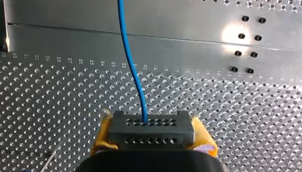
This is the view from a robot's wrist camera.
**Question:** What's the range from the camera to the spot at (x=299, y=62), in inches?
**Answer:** 17.4

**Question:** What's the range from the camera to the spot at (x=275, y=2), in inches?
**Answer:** 16.2

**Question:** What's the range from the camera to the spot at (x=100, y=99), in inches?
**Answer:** 17.9

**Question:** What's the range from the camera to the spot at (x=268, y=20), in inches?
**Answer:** 16.6

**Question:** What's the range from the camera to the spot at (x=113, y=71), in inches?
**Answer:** 17.3

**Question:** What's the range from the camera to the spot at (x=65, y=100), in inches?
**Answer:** 17.9

